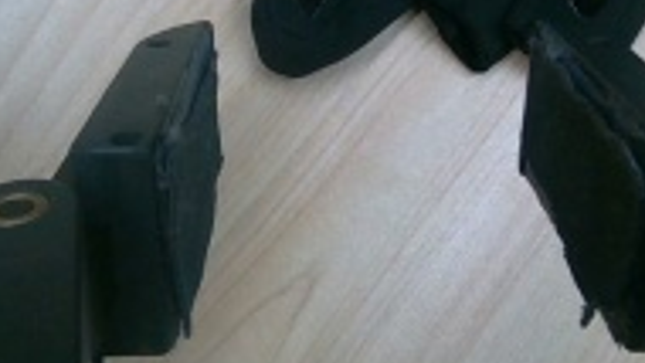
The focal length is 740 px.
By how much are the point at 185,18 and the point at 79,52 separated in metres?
0.026

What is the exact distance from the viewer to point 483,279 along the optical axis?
0.186 metres

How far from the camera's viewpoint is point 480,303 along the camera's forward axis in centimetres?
18.6

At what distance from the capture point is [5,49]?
0.170 meters

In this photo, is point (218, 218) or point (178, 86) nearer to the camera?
point (178, 86)

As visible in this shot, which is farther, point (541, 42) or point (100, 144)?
point (541, 42)

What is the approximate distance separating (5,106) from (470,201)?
0.373 feet

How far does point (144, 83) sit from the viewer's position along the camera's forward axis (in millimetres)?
92

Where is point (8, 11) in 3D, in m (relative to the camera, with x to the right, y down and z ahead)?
(-0.074, -0.040, 0.171)

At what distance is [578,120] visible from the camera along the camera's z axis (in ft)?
0.297

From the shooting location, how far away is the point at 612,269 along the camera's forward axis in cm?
8.5

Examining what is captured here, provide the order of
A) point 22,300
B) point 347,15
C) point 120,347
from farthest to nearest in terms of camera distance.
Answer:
point 347,15 → point 120,347 → point 22,300

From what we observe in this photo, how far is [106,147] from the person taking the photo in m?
0.078

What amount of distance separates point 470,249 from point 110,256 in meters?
0.120

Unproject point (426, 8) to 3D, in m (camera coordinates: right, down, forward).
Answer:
(0.025, -0.043, 0.178)

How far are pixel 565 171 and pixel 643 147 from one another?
0.059 feet

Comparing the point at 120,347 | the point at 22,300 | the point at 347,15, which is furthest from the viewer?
the point at 347,15

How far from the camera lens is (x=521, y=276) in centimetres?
18.7

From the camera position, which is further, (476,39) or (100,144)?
(476,39)

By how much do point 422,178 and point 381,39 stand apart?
0.119 ft

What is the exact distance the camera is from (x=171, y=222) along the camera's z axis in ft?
0.270

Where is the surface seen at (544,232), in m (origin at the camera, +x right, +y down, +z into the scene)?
(0.056, 0.013, 0.188)
